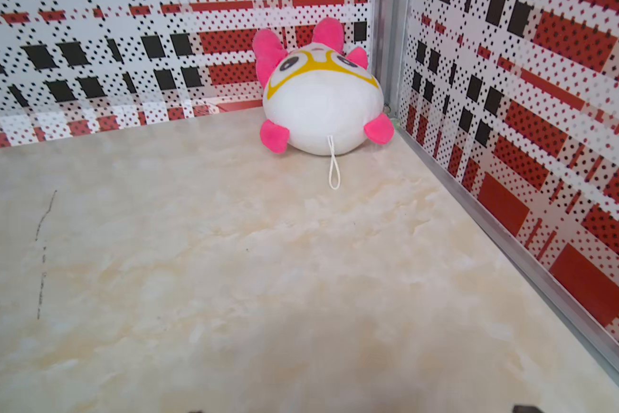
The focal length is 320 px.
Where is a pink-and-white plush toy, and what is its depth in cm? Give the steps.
Pixel: (322, 92)
Endpoints: (310, 43), (331, 155)
Span in pixels = √((331 − 310)² + (155 − 43)²) = 114 px
Real span ≈ 11.5 cm
Distance = focal length × real span ÷ span in pixels = 320 × 11.5 ÷ 114 = 32.3 cm
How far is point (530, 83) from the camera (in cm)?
28.5
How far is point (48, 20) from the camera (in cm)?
32.8
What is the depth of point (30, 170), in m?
0.34
